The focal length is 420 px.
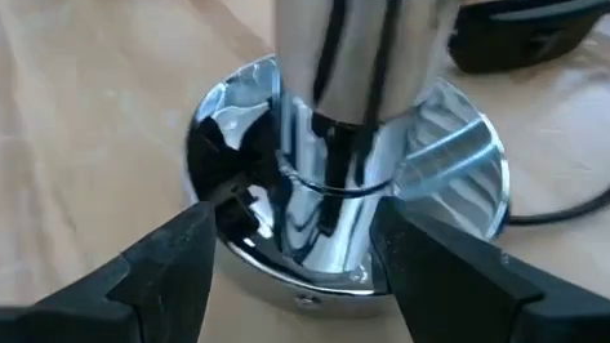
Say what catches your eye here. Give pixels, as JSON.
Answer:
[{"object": "chrome socket column", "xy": [346, 40]}]

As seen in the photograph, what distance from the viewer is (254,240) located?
4.53 inches

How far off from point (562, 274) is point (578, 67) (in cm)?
9.7

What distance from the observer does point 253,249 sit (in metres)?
0.114

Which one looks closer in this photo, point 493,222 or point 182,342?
point 182,342

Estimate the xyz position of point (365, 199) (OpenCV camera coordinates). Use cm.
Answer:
(1.7, 0.8, 12.1)

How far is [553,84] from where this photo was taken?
17.3 centimetres

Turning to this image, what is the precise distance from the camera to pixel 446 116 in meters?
0.143

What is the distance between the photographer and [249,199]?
121 millimetres

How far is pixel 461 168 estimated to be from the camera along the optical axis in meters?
0.133

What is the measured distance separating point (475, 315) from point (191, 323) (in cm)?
5.2

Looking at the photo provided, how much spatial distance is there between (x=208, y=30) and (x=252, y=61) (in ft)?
0.105

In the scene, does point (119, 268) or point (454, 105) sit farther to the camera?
point (454, 105)

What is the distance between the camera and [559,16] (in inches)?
6.56

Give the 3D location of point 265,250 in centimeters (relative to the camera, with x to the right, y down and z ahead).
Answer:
(-1.1, 2.1, 11.4)

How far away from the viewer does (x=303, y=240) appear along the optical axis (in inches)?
4.54

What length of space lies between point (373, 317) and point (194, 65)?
0.123 meters

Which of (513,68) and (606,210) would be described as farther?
(513,68)
